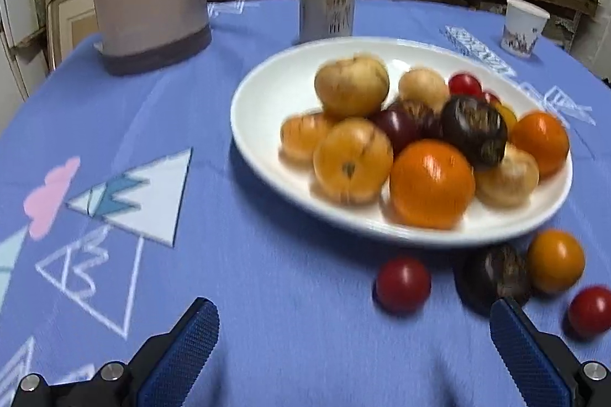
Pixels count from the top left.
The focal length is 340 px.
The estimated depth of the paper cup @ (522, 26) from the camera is 420 mm.
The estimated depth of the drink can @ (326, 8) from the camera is 331 mm.
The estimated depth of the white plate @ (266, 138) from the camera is 228 mm.
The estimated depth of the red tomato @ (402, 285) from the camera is 154 mm.
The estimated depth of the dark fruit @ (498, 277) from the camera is 158 mm.
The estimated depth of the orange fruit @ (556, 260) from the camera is 159 mm.
